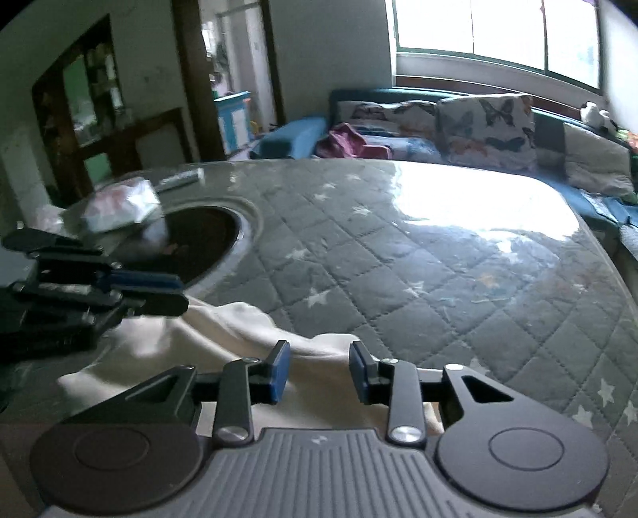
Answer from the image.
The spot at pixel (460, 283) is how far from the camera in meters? 0.259 m
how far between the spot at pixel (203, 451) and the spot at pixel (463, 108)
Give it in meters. 1.893 m
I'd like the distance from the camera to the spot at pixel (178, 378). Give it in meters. 0.081 m
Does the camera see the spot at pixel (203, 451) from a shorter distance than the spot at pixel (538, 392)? Yes
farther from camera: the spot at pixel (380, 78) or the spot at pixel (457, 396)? The spot at pixel (380, 78)
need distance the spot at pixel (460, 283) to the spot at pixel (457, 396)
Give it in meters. 0.215 m
